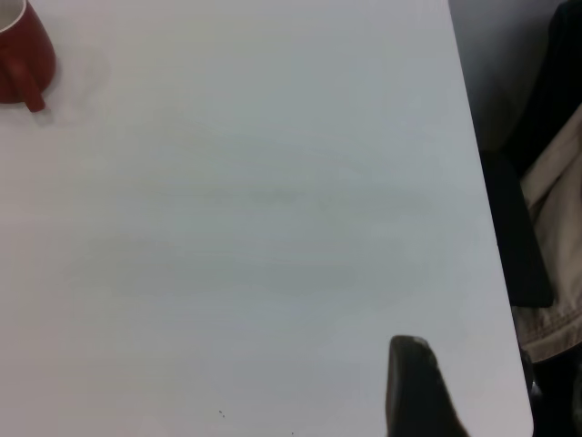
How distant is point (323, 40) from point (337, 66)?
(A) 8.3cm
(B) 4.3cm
B
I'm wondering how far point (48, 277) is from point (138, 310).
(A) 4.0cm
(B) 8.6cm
B
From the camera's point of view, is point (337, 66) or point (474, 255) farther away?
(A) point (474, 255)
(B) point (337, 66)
B
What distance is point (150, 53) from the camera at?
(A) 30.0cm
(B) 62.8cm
B
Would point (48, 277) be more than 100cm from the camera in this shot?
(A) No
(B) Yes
A
